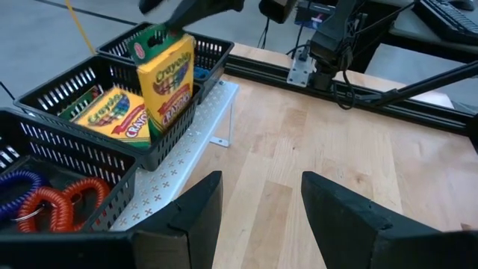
**Question:** Would packing the red coil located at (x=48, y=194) away shrink the tally of items right of the gripper in the camera's view?
(A) no
(B) yes
**Answer:** A

**Question:** Right or left: which direction should I push the red coil to close its gap with the photo's centre line?
(A) left
(B) right
**Answer:** B

